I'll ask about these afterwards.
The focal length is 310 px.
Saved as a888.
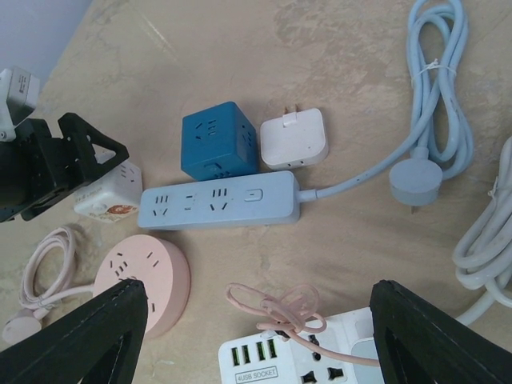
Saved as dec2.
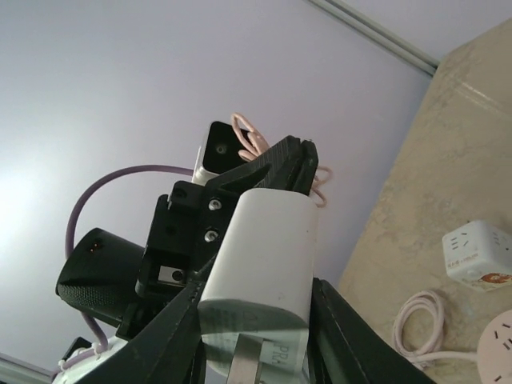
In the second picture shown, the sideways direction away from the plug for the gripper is left.
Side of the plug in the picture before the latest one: right.
